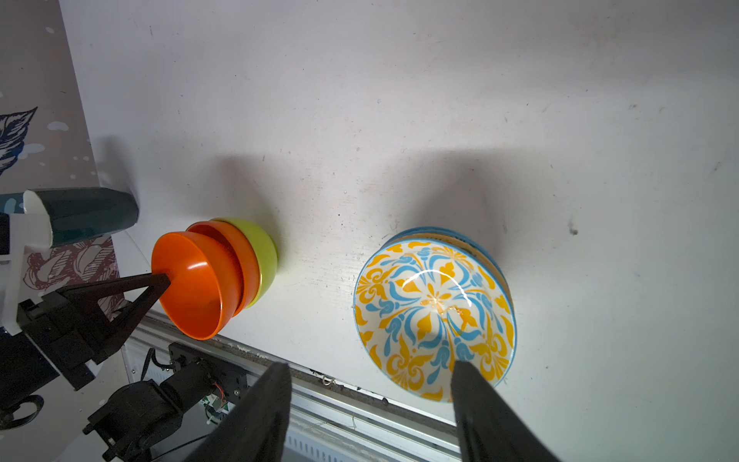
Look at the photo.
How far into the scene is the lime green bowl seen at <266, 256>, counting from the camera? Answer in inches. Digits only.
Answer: 12.4
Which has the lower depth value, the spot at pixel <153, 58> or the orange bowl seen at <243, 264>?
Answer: orange bowl seen at <243, 264>
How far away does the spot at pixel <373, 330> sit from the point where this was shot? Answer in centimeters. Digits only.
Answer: 22.7
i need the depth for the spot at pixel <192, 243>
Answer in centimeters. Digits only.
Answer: 26.6
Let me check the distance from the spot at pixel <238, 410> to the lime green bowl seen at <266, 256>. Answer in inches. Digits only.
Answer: 10.3
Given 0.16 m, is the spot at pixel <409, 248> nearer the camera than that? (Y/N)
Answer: N.
